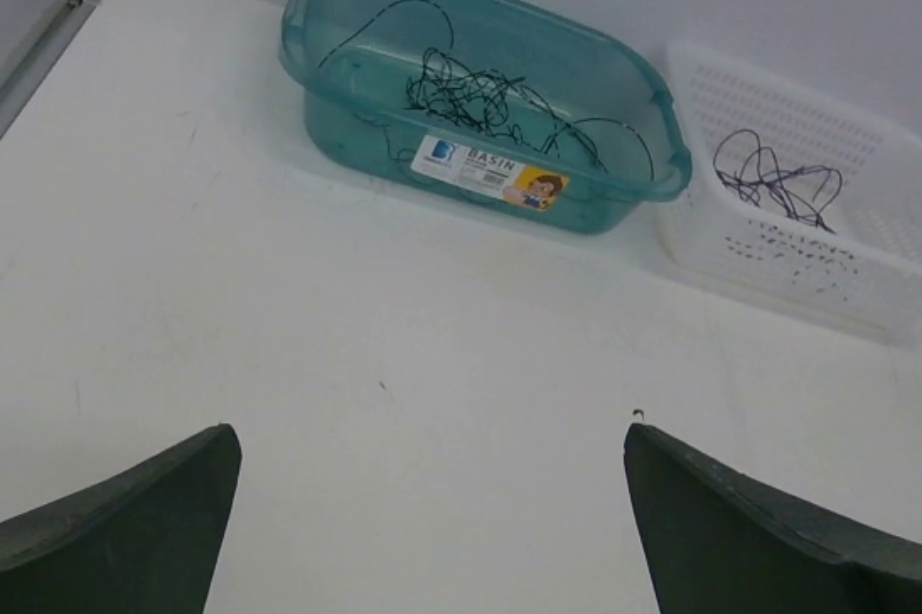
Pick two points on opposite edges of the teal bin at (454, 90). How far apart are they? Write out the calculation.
Physical size ≈ 36.3 cm
Opposite edges: (281, 31), (689, 167)
Apparent size = √((689 - 281)² + (167 - 31)²) = 430 px
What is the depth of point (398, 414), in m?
0.443
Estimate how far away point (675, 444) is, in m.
0.123
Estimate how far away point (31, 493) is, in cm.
34.9
